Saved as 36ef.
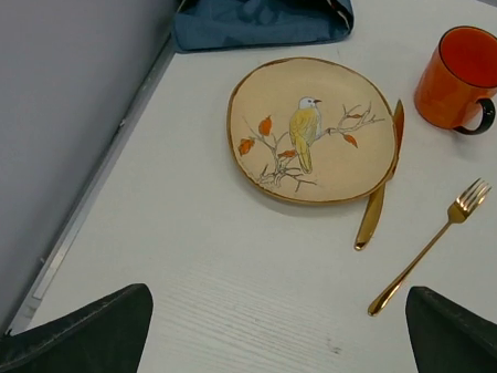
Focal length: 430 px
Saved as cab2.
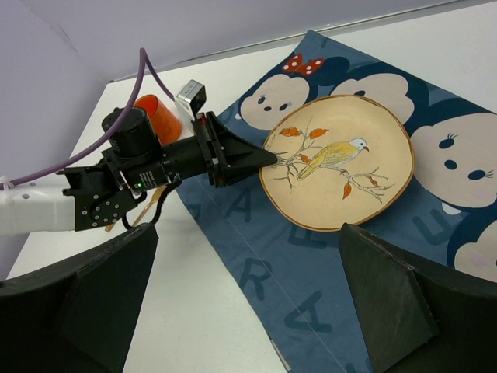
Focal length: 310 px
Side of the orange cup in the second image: left.
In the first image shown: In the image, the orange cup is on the right.
